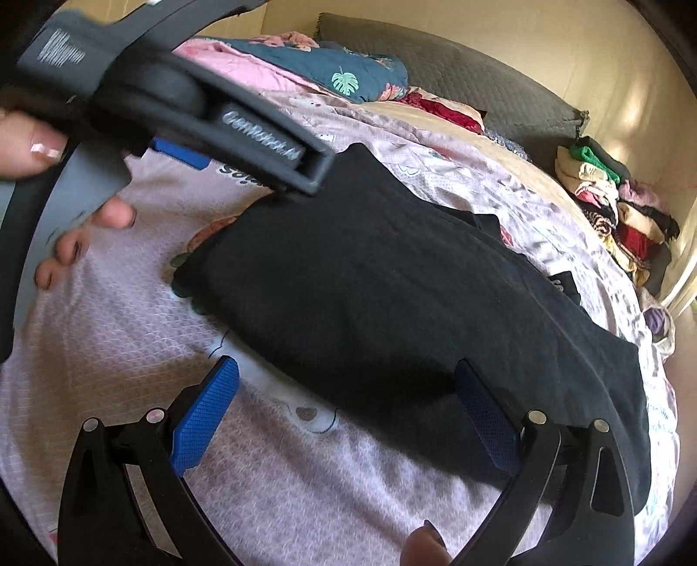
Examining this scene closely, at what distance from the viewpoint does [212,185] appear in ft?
0.713

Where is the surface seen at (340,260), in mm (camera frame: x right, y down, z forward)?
(-4, -14, 150)

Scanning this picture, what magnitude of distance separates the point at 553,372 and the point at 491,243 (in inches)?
5.26

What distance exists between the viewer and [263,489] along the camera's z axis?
0.079m

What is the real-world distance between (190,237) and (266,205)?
2.70 inches

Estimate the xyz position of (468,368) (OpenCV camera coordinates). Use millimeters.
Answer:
(50, 34, 98)

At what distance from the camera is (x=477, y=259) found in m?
0.193

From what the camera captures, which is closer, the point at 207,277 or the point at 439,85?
the point at 207,277

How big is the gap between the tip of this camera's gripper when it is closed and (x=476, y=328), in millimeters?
78

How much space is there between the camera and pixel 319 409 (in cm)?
11.4

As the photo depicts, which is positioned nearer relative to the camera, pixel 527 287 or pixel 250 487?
pixel 250 487

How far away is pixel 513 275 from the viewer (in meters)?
0.198

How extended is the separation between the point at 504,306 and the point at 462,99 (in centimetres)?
188.6

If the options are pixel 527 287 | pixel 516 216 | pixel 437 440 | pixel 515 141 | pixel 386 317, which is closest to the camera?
pixel 437 440

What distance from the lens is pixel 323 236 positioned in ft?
0.516

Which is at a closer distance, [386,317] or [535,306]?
[386,317]

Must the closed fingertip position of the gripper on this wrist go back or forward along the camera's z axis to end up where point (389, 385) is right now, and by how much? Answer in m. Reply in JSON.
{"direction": "back", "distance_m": 0.019}

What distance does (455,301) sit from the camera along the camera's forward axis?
15.3 centimetres

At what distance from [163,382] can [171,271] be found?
0.247 feet

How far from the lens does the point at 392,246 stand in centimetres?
17.4

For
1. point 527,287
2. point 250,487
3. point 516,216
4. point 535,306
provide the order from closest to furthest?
point 250,487
point 535,306
point 527,287
point 516,216

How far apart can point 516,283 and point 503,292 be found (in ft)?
0.106

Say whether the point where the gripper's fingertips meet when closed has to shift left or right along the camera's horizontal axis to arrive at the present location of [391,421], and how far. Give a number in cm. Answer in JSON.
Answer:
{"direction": "right", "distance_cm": 1.9}

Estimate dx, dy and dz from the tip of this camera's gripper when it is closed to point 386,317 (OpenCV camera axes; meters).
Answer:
(0.018, -0.021, 0.001)

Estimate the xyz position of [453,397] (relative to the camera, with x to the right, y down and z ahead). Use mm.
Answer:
(49, 52, 109)

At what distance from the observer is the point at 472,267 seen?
0.183 metres
